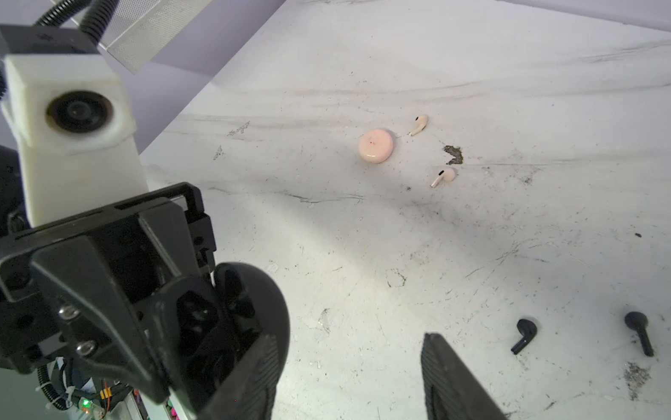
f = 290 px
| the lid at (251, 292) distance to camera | 110 mm |
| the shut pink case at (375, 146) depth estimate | 390 mm |
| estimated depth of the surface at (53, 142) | 115 mm |
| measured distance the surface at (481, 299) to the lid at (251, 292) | 272 mm |
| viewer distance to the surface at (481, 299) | 301 mm |
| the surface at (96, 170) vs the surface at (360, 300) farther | the surface at (360, 300) |
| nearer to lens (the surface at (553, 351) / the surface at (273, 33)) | the surface at (553, 351) |
